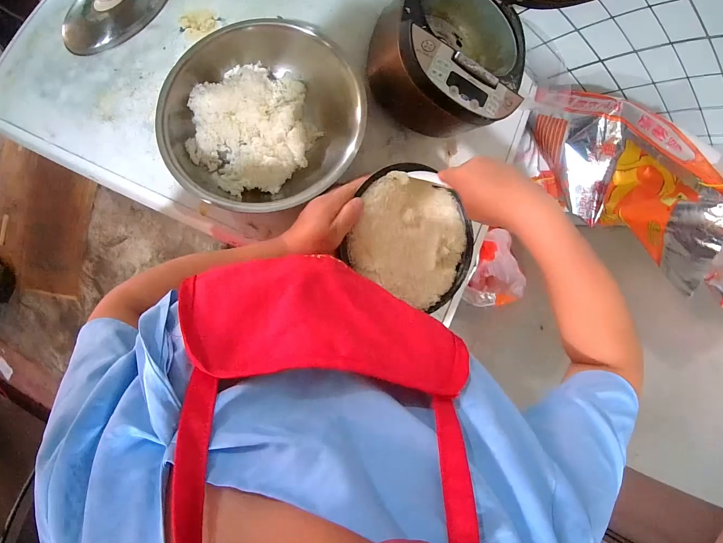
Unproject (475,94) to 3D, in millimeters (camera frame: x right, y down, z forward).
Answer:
(144, -237, 379)

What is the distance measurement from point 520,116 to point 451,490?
0.754 m

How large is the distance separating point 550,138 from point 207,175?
67.6cm

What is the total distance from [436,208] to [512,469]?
34.6 cm

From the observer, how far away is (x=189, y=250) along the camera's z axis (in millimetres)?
1163

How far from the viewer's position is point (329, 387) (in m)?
0.191

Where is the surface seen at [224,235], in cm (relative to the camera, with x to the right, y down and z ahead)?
(-20.1, -5.5, 45.7)

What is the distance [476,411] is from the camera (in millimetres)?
207

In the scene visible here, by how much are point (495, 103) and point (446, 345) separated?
0.345 meters

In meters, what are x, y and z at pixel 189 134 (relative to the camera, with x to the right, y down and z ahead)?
(-0.241, -0.192, 0.391)

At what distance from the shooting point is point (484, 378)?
0.765 ft

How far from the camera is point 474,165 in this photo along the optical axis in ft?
0.974

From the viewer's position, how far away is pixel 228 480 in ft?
0.442

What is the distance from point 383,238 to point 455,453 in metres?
0.295

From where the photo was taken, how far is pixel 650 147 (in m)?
0.402

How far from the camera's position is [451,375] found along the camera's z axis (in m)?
0.220

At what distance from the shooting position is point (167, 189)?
0.429 metres
